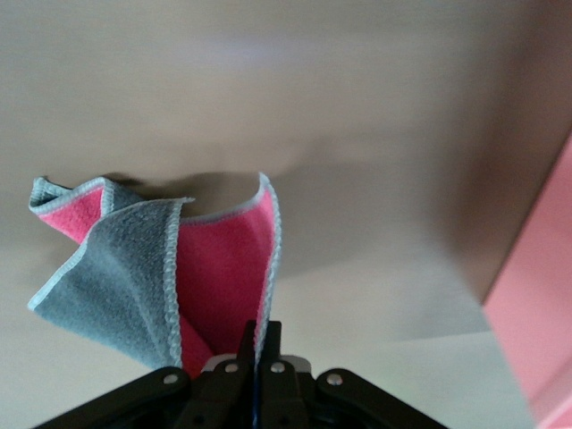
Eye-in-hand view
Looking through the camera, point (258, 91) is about 0.178 m away.
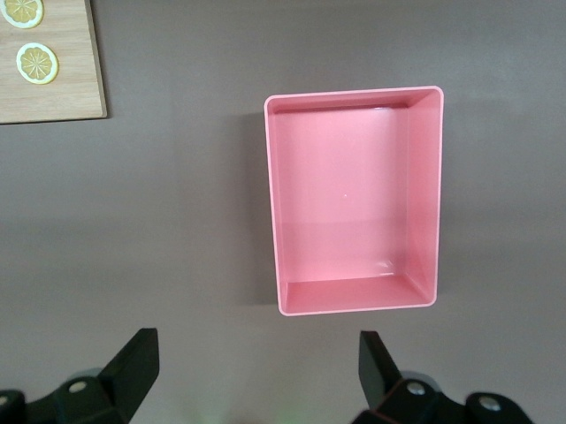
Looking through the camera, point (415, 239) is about 0.568 m away.
